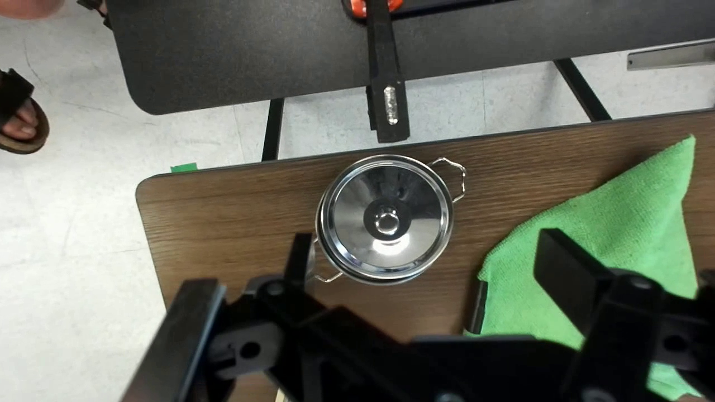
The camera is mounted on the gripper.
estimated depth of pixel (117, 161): 1.05 m
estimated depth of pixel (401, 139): 0.19 m
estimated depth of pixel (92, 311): 1.20 m
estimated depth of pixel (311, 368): 0.10 m
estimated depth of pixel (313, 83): 0.26 m
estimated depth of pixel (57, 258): 1.15 m
